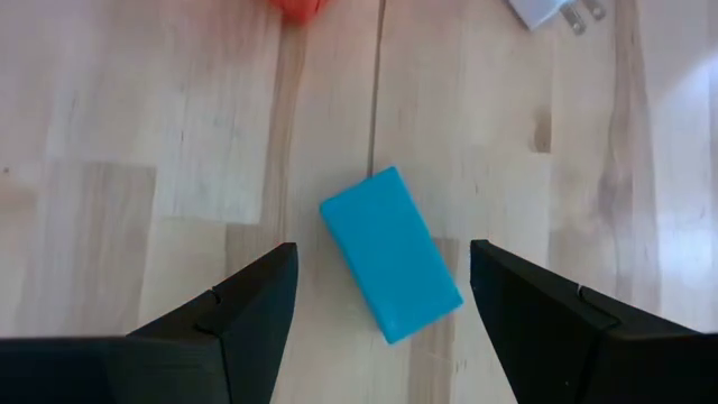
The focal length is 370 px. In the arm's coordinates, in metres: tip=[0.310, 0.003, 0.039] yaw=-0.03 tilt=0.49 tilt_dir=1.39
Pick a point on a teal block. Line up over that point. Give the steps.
Teal block: pixel (390, 253)
Spot straight below the gripper: (377, 256)
Error right in the picture ≈ 0.005 m
Error up in the picture ≈ 0.001 m
Picture right, in the arm's axes = (cos(yaw), sin(yaw)) = (cos(-0.03), sin(-0.03)) = (1.000, -0.030)
Picture up, in the arm's axes = (-sin(yaw), cos(yaw)) = (0.030, 1.000)
Move = error right × picture right + error up × picture up = 0.005 × (1.000, -0.030) + 0.001 × (0.030, 1.000) = (0.005, 0.001) m
New position = tip + move = (0.310, 0.003) + (0.005, 0.001) = (0.315, 0.004) m
Distance to move = √(0.005² + 0.001²) = 0.005 m
Already lined up (within 0.02 m)? 0.005 < 0.02, so yes
